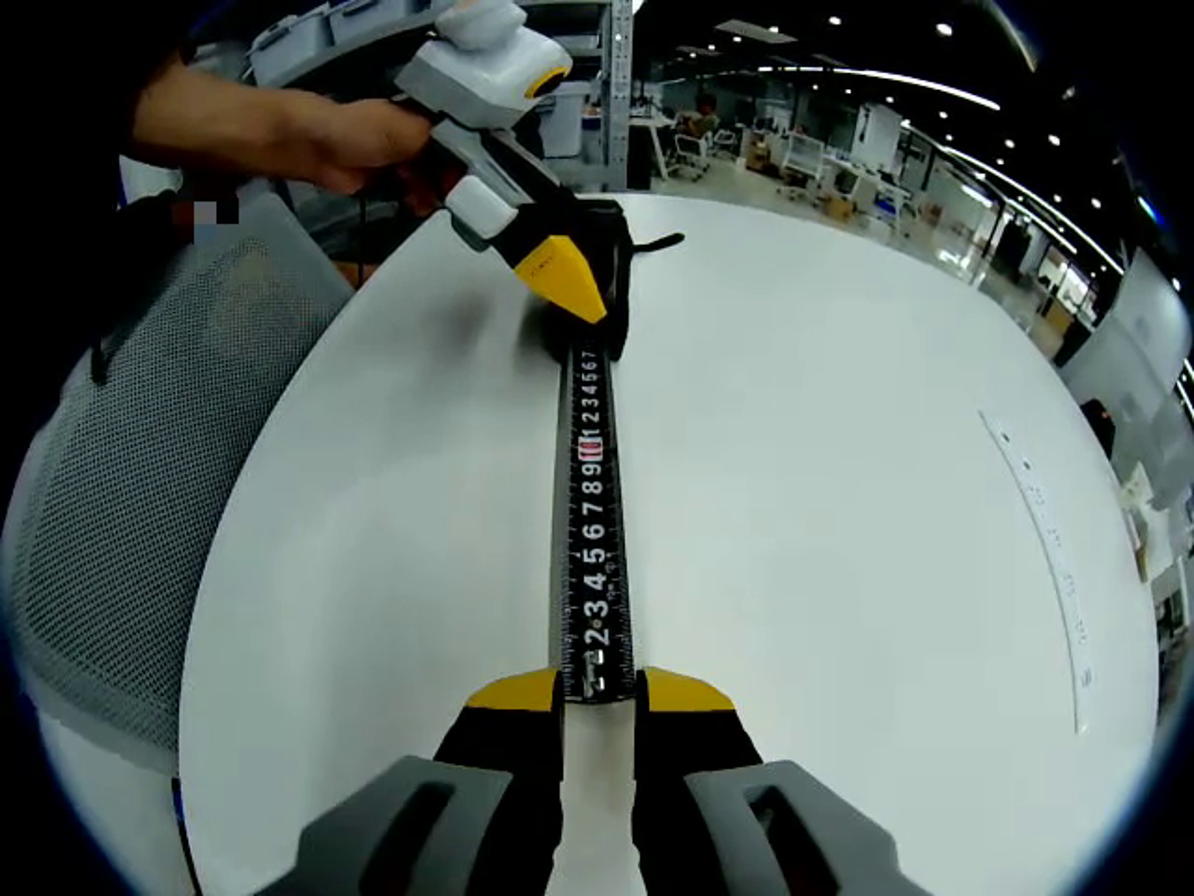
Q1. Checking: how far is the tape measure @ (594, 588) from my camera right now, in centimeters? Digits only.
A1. 13

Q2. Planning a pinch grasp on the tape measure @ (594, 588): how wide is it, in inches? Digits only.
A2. 1

